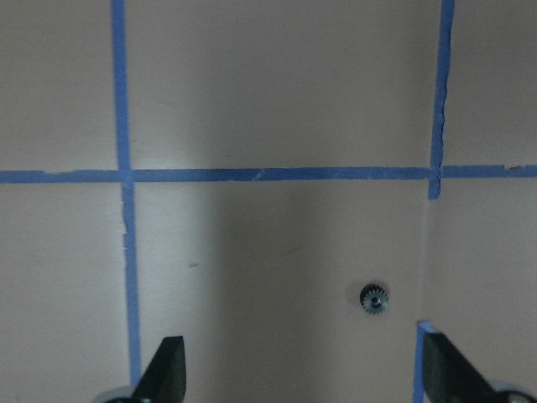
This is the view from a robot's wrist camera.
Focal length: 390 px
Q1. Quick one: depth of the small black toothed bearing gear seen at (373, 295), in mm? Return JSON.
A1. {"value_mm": 275}

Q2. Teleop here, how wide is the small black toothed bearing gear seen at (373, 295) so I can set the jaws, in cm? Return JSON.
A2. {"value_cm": 2.0}

